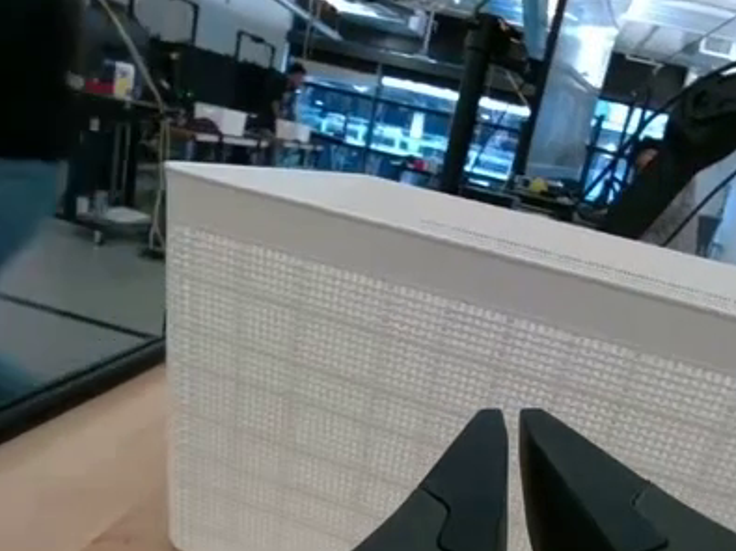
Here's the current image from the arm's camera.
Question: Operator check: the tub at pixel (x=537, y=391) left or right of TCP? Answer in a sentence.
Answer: Measured against the claw, the tub at pixel (x=537, y=391) lies right.

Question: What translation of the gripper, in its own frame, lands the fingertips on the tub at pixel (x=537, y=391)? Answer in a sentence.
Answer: Move the gripper 2.4 centimeters to the right, 5.1 centimeters down and 11.6 centimeters forward.

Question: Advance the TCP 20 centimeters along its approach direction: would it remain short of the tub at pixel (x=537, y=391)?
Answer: no

